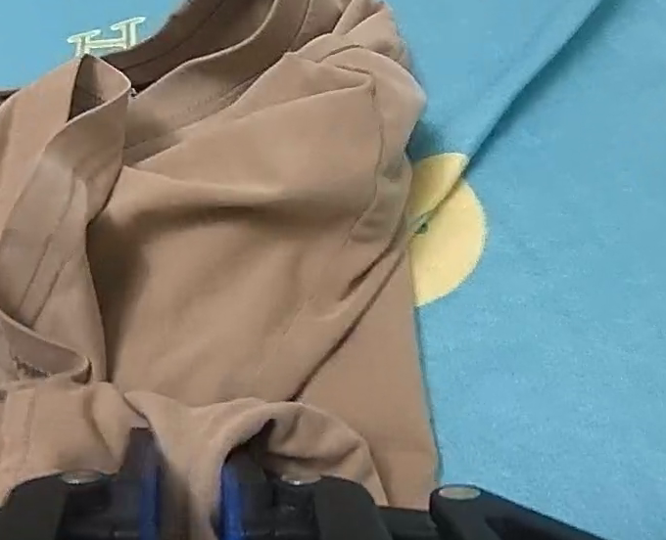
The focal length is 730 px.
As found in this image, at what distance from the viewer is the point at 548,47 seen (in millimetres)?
298

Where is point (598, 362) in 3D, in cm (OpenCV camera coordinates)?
(7.9, 2.6, 20.5)

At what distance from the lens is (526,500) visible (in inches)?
6.92

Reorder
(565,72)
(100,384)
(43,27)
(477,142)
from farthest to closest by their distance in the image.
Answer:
(43,27), (565,72), (477,142), (100,384)

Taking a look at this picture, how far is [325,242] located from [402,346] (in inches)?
1.40

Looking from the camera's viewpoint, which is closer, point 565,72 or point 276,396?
point 276,396

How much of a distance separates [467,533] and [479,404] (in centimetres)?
11.4

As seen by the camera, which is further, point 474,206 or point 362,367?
point 474,206

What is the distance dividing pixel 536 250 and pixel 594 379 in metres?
0.049

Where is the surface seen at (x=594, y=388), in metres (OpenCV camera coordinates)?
(0.076, 0.033, 0.199)

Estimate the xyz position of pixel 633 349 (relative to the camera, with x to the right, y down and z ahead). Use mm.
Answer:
(93, 23, 210)

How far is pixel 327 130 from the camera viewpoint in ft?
0.648

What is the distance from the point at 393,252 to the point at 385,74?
0.055 m

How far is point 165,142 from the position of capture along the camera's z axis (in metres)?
0.229

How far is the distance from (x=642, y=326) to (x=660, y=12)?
209 mm

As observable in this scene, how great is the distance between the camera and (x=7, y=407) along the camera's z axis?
0.480 ft

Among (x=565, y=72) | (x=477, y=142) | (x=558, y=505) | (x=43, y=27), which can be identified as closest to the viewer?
(x=558, y=505)

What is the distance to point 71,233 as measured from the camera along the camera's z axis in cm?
18.0

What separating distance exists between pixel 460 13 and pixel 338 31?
9.4 centimetres

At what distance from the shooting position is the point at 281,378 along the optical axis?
18.2 cm

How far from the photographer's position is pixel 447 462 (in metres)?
0.183

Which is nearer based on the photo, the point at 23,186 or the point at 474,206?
the point at 23,186

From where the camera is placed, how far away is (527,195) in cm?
24.8
